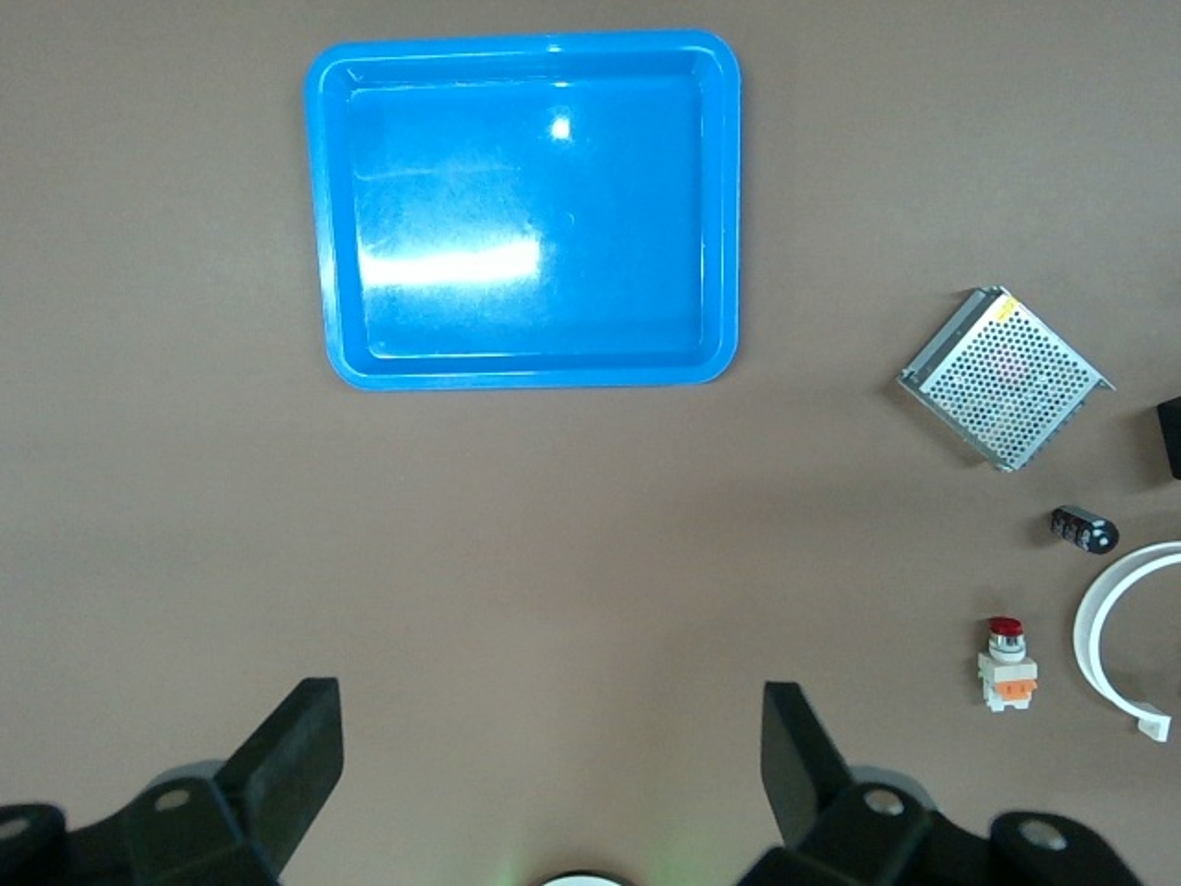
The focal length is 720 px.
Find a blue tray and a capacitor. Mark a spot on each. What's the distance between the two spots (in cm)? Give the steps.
Blue tray: pixel (526, 194), depth: about 58.0 cm
Capacitor: pixel (1089, 530), depth: about 57.5 cm
Gap across the image: about 53.2 cm
Depth gap = 58.0 - 57.5 = 0.5 cm
Distance = sqrt(gap across the image^2 + depth gap^2) = sqrt(53.2^2 + 0.5^2) = 53.2 cm
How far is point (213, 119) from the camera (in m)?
0.57
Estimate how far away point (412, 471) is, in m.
0.63
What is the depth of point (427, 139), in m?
0.57
